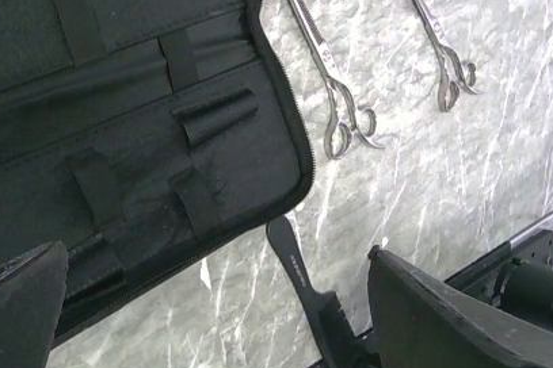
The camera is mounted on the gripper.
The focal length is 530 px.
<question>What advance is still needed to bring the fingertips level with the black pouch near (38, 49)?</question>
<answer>5.2 in</answer>
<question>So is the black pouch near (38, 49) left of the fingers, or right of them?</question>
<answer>Left</answer>
